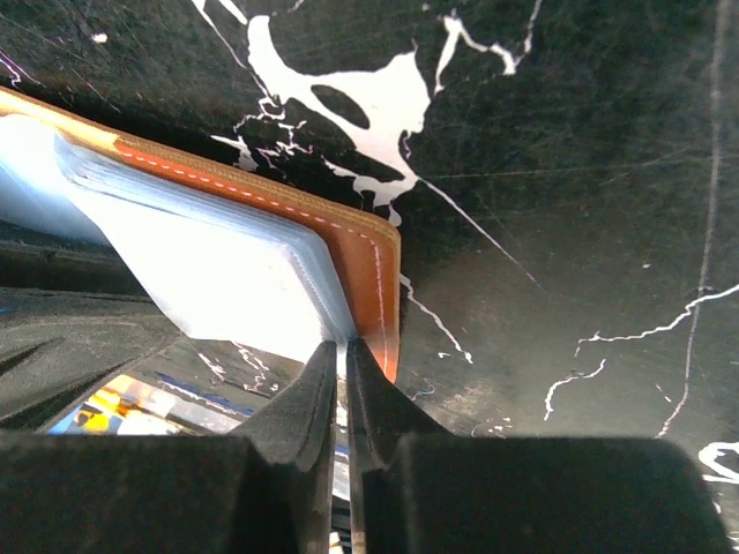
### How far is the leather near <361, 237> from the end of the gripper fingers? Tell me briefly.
Straight-line range from the fingertips to the leather near <361, 237>: 60mm.

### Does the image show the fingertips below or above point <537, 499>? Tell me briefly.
In the image, the fingertips are above point <537, 499>.

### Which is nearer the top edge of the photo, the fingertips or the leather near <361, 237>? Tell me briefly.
The leather near <361, 237> is closer to the top edge than the fingertips.

